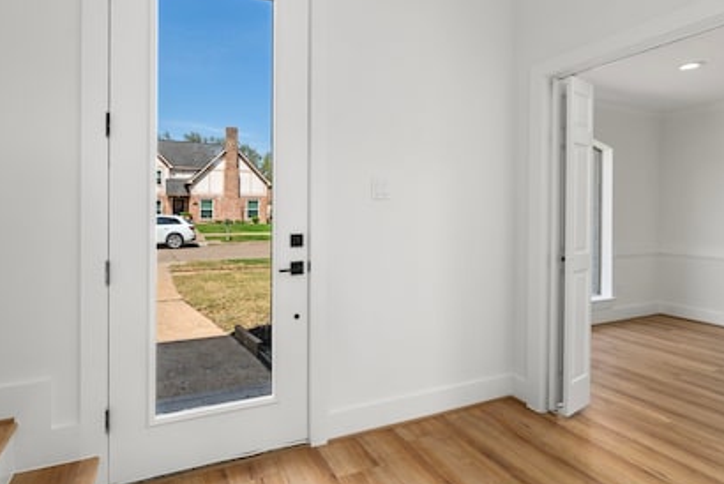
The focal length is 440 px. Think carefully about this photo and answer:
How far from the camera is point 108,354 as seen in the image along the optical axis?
1946 mm

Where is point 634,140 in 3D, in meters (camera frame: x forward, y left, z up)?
(5.39, -3.33, 1.27)

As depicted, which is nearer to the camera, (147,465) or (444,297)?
(147,465)

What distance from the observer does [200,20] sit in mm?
2017

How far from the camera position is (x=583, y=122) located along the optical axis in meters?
2.80

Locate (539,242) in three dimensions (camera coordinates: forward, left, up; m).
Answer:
(2.83, -1.12, 0.01)

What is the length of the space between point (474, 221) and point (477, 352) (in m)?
0.85

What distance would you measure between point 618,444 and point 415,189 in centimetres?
177

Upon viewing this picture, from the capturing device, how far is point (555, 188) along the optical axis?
277 cm

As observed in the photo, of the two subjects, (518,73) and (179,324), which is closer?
(179,324)

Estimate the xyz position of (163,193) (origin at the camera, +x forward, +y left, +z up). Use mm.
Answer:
(2021, 938, 236)

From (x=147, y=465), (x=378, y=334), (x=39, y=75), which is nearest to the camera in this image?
(x=39, y=75)

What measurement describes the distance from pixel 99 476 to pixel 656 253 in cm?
619

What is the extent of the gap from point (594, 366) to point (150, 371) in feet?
11.3

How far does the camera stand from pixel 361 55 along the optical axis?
7.84 feet

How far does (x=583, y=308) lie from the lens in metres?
2.95

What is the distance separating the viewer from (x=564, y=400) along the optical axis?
2.83 metres

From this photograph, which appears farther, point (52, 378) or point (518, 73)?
point (518, 73)

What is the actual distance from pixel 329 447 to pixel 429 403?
697mm

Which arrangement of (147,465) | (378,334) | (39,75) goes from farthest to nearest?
(378,334)
(147,465)
(39,75)

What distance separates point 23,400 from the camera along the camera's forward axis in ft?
5.93

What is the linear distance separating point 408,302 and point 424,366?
0.41 metres

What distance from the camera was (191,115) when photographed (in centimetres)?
204
